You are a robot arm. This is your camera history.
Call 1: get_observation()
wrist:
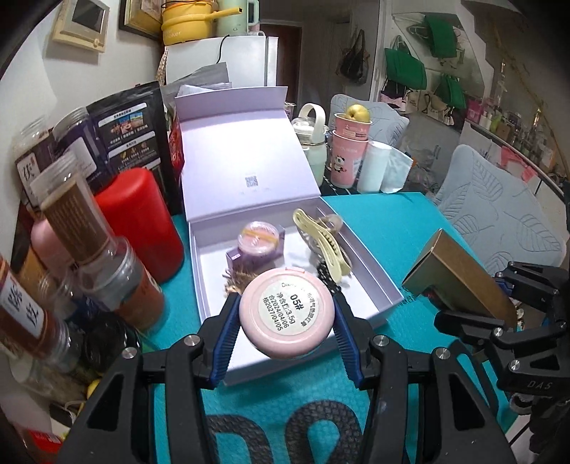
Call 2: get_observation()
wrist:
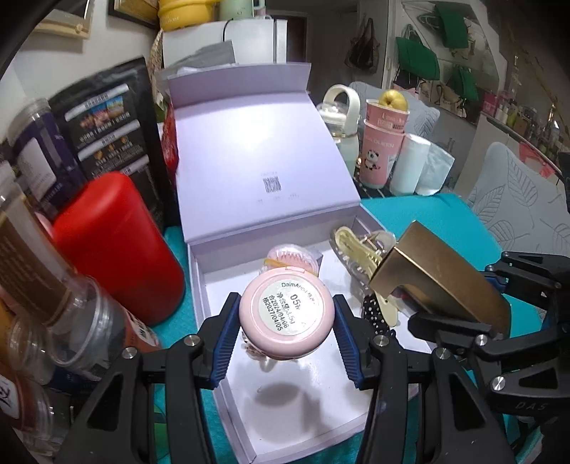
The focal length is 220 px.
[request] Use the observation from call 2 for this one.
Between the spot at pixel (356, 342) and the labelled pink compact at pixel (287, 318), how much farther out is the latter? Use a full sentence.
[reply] Along the optical axis, the labelled pink compact at pixel (287, 318) is offset behind the spot at pixel (356, 342) by 2.2cm.
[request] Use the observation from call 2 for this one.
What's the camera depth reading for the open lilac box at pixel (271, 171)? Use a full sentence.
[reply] The open lilac box at pixel (271, 171) sits 25.8cm from the camera.
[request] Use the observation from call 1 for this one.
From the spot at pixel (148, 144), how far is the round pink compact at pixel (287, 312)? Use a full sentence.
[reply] Going straight from the spot at pixel (148, 144) to the round pink compact at pixel (287, 312) covers 34.1cm.
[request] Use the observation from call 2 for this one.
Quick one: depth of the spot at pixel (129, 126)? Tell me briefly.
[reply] The depth of the spot at pixel (129, 126) is 18.5cm.
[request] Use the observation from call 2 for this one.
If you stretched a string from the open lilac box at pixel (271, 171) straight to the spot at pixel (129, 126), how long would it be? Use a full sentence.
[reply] As the crow flies, the open lilac box at pixel (271, 171) to the spot at pixel (129, 126) is 19.1cm.
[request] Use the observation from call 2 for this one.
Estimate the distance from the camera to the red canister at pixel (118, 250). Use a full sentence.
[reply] The red canister at pixel (118, 250) is at a depth of 14.2cm.
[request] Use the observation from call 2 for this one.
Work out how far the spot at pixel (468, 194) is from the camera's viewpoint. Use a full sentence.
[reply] The spot at pixel (468, 194) appears at a camera distance of 127.8cm.
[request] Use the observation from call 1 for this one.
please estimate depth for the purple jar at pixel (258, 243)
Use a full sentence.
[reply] From the lens, the purple jar at pixel (258, 243) is about 27.1cm away.
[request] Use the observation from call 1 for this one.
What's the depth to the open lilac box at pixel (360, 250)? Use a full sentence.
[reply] Seen from the camera, the open lilac box at pixel (360, 250) lies at a depth of 29.5cm.
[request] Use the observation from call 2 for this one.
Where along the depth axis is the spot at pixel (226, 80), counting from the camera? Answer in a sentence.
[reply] The distance between the camera and the spot at pixel (226, 80) comes out to 25.5cm.
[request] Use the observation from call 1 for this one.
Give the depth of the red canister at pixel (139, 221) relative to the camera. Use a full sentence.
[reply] Measured from the camera, the red canister at pixel (139, 221) is 22.2cm away.
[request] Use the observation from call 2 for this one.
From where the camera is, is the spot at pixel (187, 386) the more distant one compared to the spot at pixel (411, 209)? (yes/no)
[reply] no
